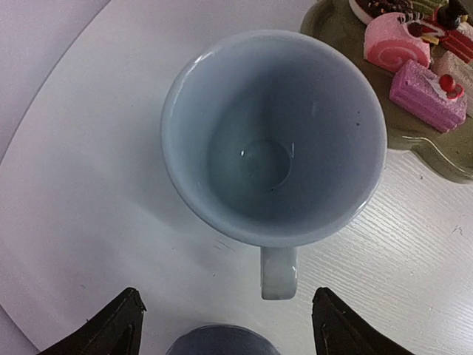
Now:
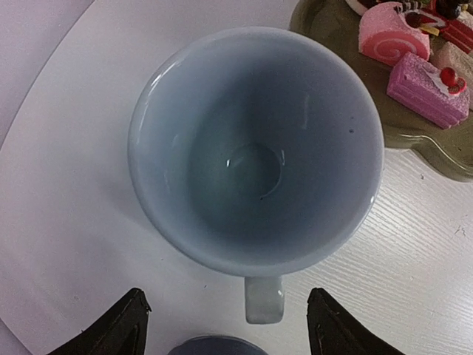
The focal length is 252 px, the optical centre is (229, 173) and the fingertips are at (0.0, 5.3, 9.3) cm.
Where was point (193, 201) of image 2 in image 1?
[213, 185]
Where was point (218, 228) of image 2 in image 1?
[235, 209]
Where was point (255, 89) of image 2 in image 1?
[269, 87]
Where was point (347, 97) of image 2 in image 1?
[354, 94]
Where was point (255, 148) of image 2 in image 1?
[266, 142]
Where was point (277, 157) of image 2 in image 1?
[286, 150]
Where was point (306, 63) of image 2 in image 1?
[317, 65]
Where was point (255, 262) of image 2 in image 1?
[273, 234]
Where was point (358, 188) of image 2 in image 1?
[362, 178]
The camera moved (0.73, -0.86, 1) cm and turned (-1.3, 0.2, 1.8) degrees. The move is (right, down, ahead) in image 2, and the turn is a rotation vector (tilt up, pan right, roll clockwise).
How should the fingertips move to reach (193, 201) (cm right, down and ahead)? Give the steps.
Same point in image 1: (213, 185)
Lens distortion: small
Without the rotation = (213, 185) rotated by (1.3, -0.2, -1.8) degrees = (212, 180)
Disparity in y = 180 - 201 = -21 px
Pixels from centre = 180 - 173 = 7 px
Depth = (focal length × move down - pixels from centre × move ahead) / disparity = (252 × (-0.86) - 7 × 1) / (-21) = (-216.72 - 7) / (-21) = -223.72 / (-21) = 10.7 cm
Right of the camera = (x - centre x) × depth / focal length = (193 - 229) × 10.7 / 252 = -1.5 cm
Down from the camera = (y - centre y) × depth / focal length = (201 - 173) × 10.7 / 252 = 1.2 cm
Offset = (right, down, depth) - fingertips = (-1.5, 1.2, 10.7) - (0.0, 5.3, 9.3) = (-1.5, -4.1, 1.4) cm
Is that point where the fingertips would close? no
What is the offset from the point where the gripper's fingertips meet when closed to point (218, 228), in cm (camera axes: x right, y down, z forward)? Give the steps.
Same point in image 1: (235, 209)
Lens distortion: small
Without the rotation = (235, 209) rotated by (1.3, -0.2, -1.8) degrees = (235, 203)
Disparity in y = 203 - 228 = -25 px
Pixels from centre = 203 - 173 = 30 px
Depth = (focal length × move down - pixels from centre × move ahead) / disparity = (252 × (-0.86) - 30 × 1) / (-25) = (-216.72 - 30) / (-25) = -246.72 / (-25) = 9.9 cm
Right of the camera = (x - centre x) × depth / focal length = (218 - 229) × 9.9 / 252 = -0.4 cm
Down from the camera = (y - centre y) × depth / focal length = (228 - 173) × 9.9 / 252 = 2.2 cm
Offset = (right, down, depth) - fingertips = (-0.4, 2.2, 9.9) - (0.0, 5.3, 9.3) = (-0.4, -3.1, 0.6) cm
Is that point where the fingertips would close? no
